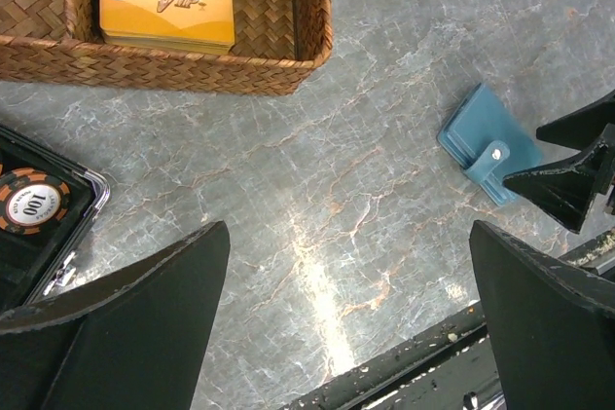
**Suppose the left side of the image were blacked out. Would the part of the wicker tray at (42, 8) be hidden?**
yes

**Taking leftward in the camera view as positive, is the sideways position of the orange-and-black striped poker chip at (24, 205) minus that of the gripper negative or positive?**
positive

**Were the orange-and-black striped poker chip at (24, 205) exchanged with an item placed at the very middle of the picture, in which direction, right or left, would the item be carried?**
left

